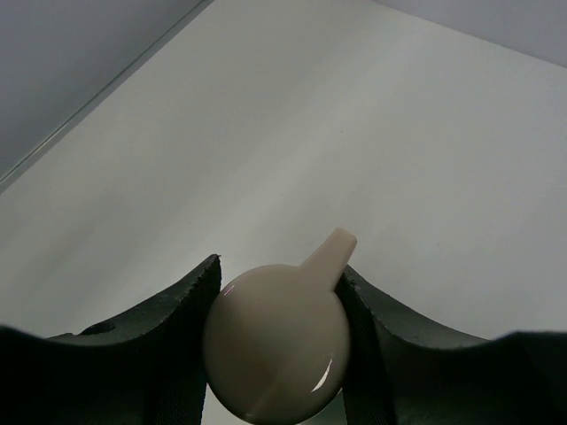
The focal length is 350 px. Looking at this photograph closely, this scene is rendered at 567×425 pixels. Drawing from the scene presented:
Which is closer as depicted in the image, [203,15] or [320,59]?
[320,59]

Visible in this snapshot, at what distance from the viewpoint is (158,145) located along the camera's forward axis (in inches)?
17.76

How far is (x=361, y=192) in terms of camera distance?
363 mm

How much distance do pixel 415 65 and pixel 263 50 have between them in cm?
20.6

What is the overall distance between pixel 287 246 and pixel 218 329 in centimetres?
25.0

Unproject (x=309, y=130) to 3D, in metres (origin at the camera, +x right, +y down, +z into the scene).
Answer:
(0.031, -0.100, 0.410)

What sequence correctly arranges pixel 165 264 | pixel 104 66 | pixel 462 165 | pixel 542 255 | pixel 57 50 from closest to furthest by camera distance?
pixel 542 255, pixel 462 165, pixel 165 264, pixel 57 50, pixel 104 66

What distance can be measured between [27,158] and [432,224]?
0.574 metres

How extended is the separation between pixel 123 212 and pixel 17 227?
0.155 metres

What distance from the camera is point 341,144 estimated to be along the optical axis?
0.393 metres

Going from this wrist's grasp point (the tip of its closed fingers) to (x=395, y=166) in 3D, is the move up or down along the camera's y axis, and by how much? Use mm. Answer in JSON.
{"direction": "up", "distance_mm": 73}

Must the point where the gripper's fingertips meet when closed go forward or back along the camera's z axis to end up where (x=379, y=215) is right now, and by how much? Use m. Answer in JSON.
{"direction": "forward", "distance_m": 0.200}

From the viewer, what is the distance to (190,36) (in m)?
0.532

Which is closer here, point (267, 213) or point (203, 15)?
point (267, 213)

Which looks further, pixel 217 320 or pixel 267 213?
pixel 267 213

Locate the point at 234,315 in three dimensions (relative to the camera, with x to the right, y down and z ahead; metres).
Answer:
(-0.015, 0.031, 0.108)

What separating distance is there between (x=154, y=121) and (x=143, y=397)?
46.0 cm

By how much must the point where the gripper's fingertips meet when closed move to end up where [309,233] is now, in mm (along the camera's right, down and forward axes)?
(31, -2, 207)

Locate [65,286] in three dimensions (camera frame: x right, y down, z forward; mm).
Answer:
(-248, 81, 391)

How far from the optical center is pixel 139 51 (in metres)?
0.620

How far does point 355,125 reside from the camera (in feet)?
1.311

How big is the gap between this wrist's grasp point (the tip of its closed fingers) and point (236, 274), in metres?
0.214

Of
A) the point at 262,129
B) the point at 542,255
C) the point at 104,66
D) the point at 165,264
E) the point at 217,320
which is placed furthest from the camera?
the point at 104,66

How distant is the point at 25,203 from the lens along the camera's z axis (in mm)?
460

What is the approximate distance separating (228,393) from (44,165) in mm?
514

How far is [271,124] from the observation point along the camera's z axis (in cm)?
42.6

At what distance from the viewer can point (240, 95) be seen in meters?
0.457
